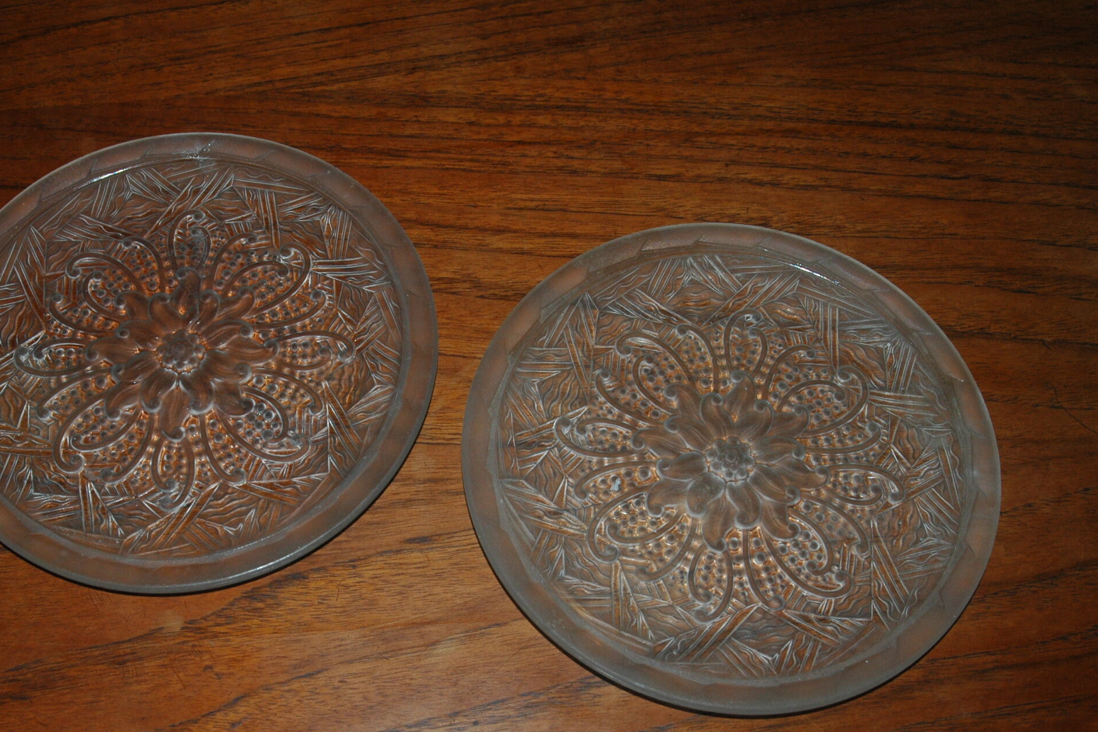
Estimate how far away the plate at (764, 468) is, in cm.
79.8
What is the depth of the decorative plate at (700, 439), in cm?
79.8
